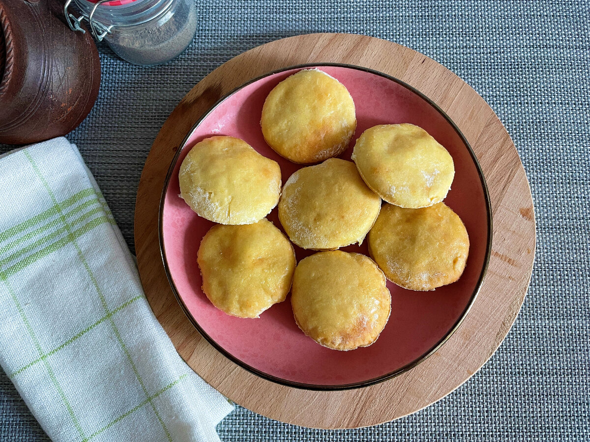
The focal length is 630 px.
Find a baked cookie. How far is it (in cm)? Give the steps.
Pixel: (229, 181)
Opposite edges: (180, 166), (278, 195)
Span in the image = sqrt((278 - 180)^2 + (195 - 166)^2) = 102 px
True span ≈ 7.3 cm
Distance = focal length * true span / span in the image = 630 * 7.3 / 102 = 45.1 cm
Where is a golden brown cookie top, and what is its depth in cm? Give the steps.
Pixel: (404, 164)
Opposite edges: (357, 139), (449, 188)
Span in the image = sqrt((449 - 357)^2 + (188 - 139)^2) = 104 px
True span ≈ 7.2 cm
Distance = focal length * true span / span in the image = 630 * 7.2 / 104 = 43.6 cm
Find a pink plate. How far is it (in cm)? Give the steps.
Pixel: (277, 323)
Opposite edges: (249, 368), (426, 97)
Span in the image = sqrt((426 - 249)^2 + (368 - 97)^2) = 324 px
True span ≈ 24.0 cm
Distance = focal length * true span / span in the image = 630 * 24.0 / 324 = 46.7 cm
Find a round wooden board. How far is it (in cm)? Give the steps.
Pixel: (492, 290)
Opposite edges: (291, 39), (406, 413)
Span in the image = sqrt((406 - 291)^2 + (413 - 39)^2) = 391 px
True span ≈ 29.8 cm
Distance = focal length * true span / span in the image = 630 * 29.8 / 391 = 48.0 cm
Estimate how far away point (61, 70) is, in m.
0.454
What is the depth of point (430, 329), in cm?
46.1
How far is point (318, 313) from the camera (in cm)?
43.9
